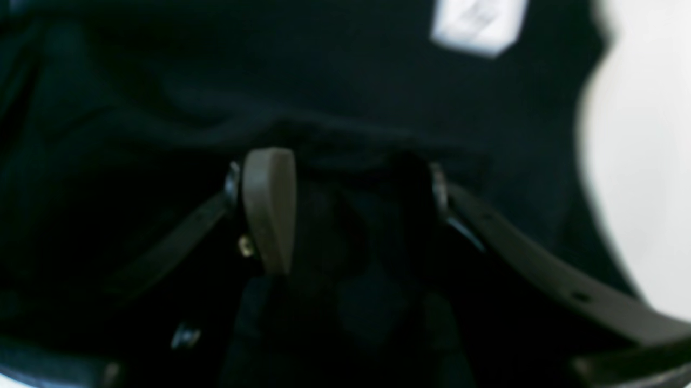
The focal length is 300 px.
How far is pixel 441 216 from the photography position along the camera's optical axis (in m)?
0.081

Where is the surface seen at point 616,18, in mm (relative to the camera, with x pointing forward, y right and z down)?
(155, 144, -94)

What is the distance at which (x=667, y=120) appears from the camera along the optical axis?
0.154 metres

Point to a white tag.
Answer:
[478,21]

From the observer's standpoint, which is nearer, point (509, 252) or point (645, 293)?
point (509, 252)

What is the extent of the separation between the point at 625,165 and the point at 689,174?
3.7cm

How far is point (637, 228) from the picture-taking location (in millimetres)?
147

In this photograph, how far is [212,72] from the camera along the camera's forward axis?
121 mm

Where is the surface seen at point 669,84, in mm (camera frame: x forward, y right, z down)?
(156, 174, -59)

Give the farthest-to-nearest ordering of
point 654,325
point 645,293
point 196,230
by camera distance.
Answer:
point 645,293 → point 196,230 → point 654,325

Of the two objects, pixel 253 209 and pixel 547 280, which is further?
pixel 253 209

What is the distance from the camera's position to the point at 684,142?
15.3cm

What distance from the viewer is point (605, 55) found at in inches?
5.84

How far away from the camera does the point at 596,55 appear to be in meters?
0.145

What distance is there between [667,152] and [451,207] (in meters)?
0.158

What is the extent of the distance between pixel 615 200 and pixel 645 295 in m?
0.049

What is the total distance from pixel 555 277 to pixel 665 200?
154 millimetres

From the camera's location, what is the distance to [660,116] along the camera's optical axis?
0.505ft
